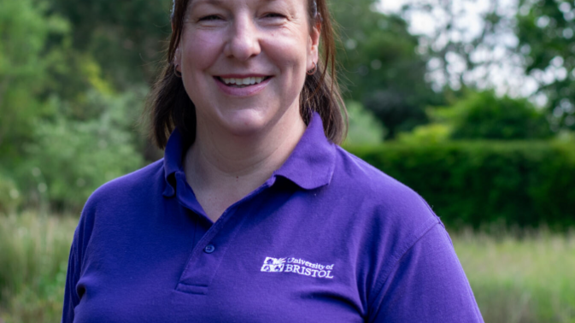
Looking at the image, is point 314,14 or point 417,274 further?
point 314,14

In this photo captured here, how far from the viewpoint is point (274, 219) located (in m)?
1.65

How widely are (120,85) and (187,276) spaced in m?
24.0

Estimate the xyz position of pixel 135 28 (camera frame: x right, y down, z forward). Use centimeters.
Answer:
(-428, -374, 2193)

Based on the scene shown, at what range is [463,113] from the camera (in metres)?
19.6

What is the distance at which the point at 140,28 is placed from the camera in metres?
21.8

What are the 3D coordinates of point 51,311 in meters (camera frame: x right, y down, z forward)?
(-1.39, 0.89, 4.57)

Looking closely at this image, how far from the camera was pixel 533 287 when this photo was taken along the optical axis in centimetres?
667

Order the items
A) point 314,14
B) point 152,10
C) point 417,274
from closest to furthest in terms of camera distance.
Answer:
1. point 417,274
2. point 314,14
3. point 152,10

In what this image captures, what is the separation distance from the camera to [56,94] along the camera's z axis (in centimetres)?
2284

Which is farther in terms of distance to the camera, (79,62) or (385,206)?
(79,62)

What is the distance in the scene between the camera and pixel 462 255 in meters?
8.53

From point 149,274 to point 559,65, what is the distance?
62.5ft

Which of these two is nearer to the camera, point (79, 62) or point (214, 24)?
point (214, 24)

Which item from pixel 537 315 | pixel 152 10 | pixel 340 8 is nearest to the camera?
pixel 537 315

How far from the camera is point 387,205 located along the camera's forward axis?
159 cm

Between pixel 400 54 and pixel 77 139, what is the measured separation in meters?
21.3

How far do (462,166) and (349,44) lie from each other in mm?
16239

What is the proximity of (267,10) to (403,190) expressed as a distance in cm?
48

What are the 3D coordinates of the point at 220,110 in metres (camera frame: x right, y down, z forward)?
(-0.15, -0.11, 1.72)

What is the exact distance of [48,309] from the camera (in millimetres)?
4554

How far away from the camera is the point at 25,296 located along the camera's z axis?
5.12 m

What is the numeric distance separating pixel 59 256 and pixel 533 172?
10.3 metres
